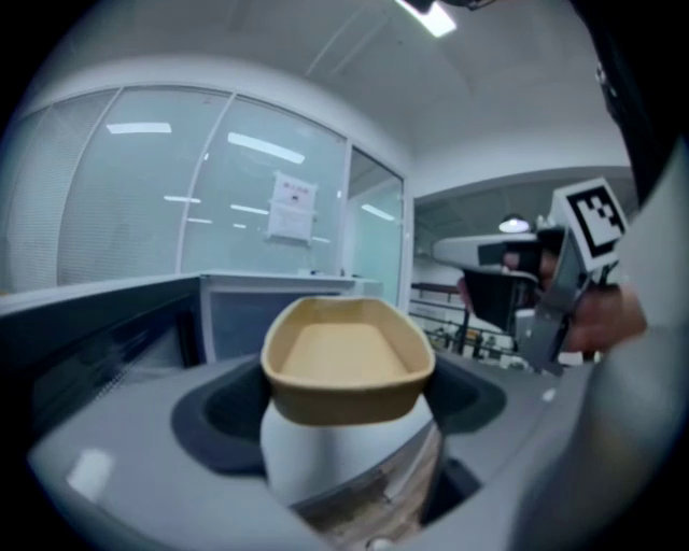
Input: How far back from the lens is the surface at column 488, row 195?
[A] 2.774 m
[B] 4.107 m
Output: A
Input: quick check: the surface at column 279, row 250 or the surface at column 420, row 155 closer to cam?
[A] the surface at column 420, row 155
[B] the surface at column 279, row 250
Output: B
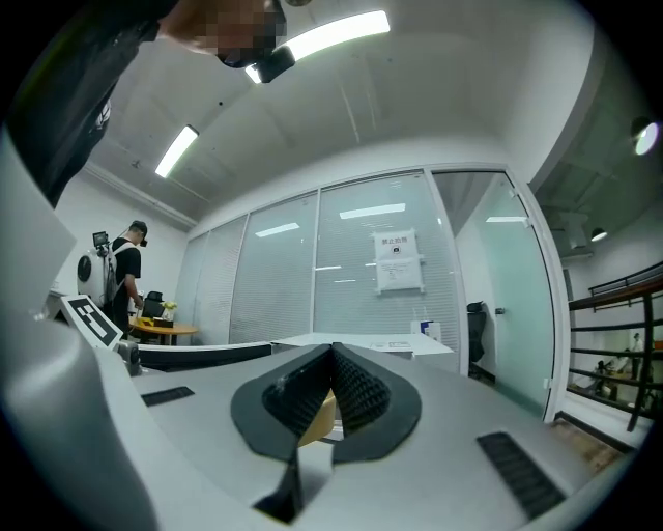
Input: How far back from the lens is the surface at column 474, row 214?
[A] 2.091 m
[B] 1.131 m
Output: B
Input: quick check: the surface at column 457, row 327 or the surface at column 458, row 240 closer to cam?
[A] the surface at column 458, row 240
[B] the surface at column 457, row 327
Output: B
